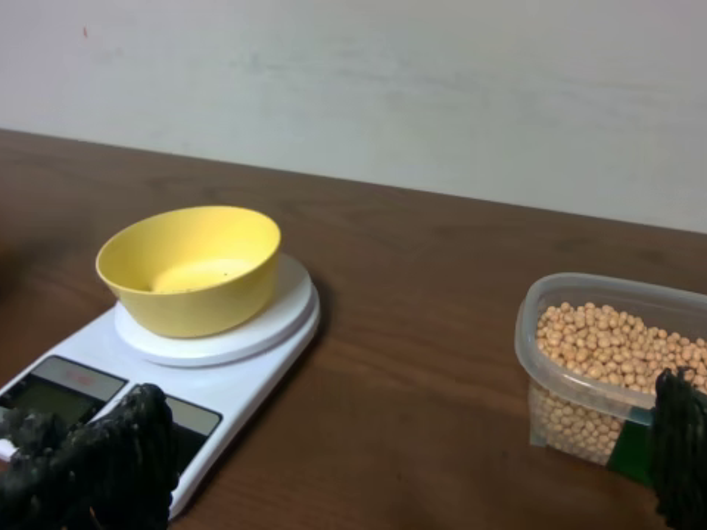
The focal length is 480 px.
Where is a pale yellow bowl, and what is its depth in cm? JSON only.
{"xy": [187, 265], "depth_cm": 36.8}
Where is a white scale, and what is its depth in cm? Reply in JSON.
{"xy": [217, 373], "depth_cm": 30.7}
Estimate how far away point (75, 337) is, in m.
0.331
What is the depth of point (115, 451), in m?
0.079
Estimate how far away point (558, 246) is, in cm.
51.1
